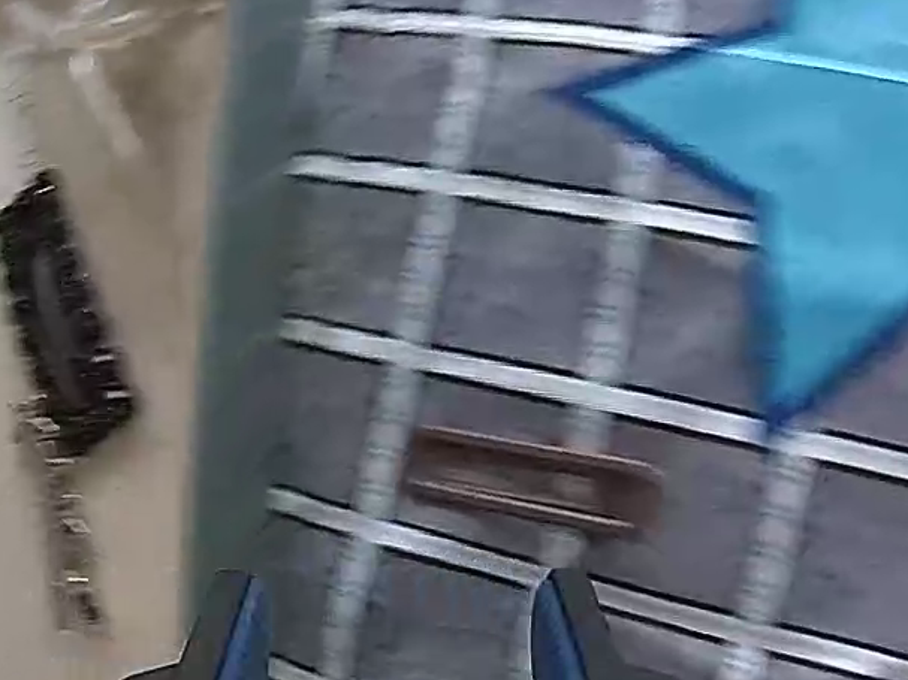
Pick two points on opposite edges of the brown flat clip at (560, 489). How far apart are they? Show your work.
True size ≈ 5.5 cm
Endpoints: (406, 459), (656, 509)
Size in the image = √((656 − 406)² + (509 − 459)²) = 255 px
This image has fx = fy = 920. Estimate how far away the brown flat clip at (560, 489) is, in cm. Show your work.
Depth = focal length × true size / size in the image = 920 × 5.5 / 255 = 19.8 cm
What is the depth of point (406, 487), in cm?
20.2
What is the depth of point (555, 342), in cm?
19.3
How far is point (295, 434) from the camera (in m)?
0.214
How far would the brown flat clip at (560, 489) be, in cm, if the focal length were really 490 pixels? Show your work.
Depth = focal length × true size / size in the image = 490 × 5.5 / 255 = 10.6 cm
